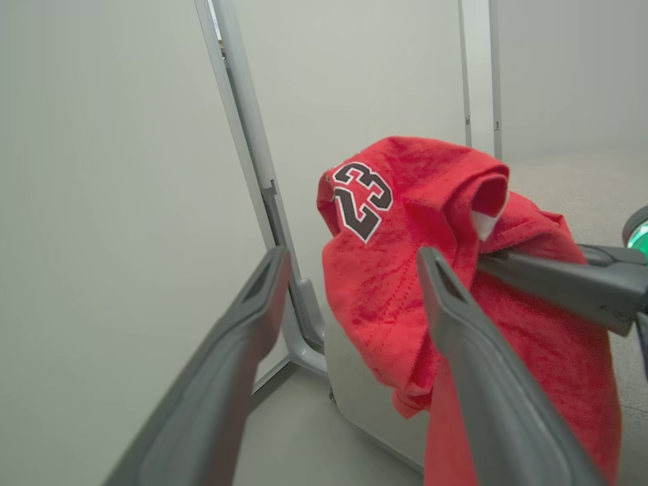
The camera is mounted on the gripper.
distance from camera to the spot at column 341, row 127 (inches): 33.4
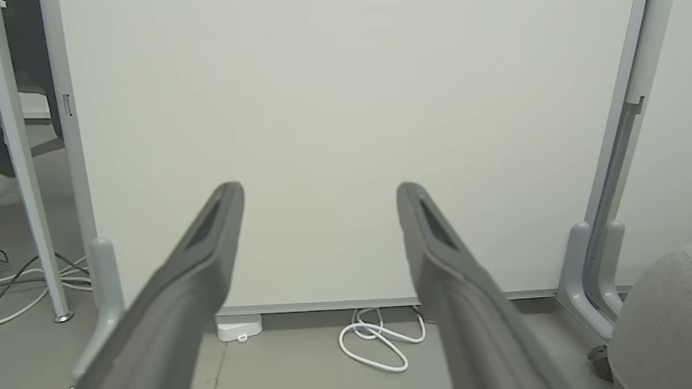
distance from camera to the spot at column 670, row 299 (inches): 21.6
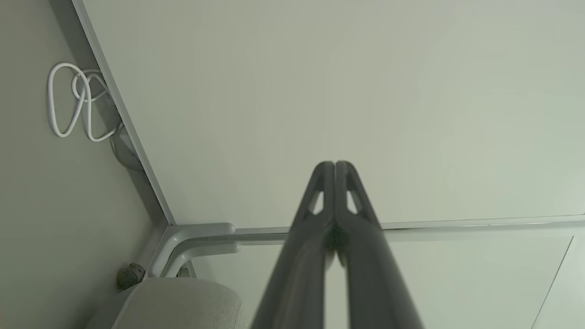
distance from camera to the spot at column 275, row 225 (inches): 37.5
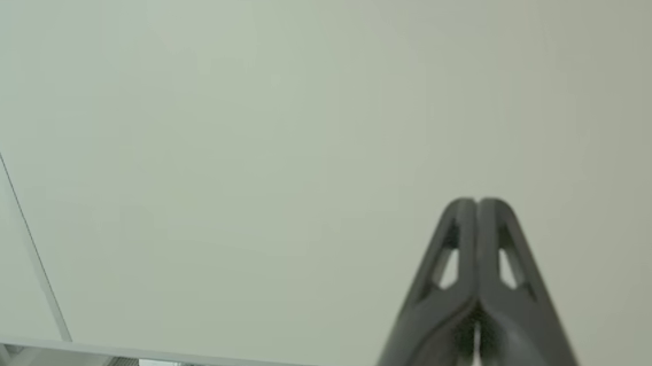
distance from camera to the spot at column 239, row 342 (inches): 41.6
